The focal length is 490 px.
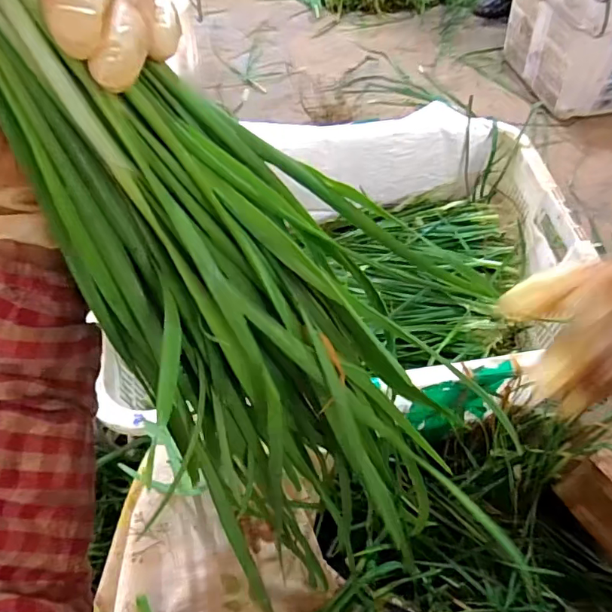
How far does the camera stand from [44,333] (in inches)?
8.81

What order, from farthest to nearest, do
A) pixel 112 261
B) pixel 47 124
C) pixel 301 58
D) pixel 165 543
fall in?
1. pixel 301 58
2. pixel 165 543
3. pixel 112 261
4. pixel 47 124

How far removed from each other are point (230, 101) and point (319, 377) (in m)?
1.413

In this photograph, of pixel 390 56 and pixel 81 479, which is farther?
pixel 390 56

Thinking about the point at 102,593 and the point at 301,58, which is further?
the point at 301,58

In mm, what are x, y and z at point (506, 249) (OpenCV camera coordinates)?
(345, -91, 812)

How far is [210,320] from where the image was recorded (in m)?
0.225

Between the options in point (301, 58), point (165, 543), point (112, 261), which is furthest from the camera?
point (301, 58)

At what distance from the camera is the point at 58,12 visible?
0.539 ft

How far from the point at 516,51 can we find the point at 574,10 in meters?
0.287

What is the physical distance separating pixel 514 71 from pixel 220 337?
5.341ft

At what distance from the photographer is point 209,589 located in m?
0.400

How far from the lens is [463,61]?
1.591 meters

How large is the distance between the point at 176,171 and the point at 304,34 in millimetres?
1680

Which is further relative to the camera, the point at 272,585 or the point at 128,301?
the point at 272,585

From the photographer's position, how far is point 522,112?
4.447 ft

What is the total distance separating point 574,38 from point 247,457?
4.688ft

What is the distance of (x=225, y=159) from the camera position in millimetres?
220

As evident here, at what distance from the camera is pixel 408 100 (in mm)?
1487

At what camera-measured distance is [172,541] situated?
41.2 cm

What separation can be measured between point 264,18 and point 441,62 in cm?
62.0

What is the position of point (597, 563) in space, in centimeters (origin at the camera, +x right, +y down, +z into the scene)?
(43.7, 38.6, 65.1)

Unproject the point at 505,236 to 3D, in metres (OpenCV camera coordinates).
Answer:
(0.351, -0.115, 0.835)
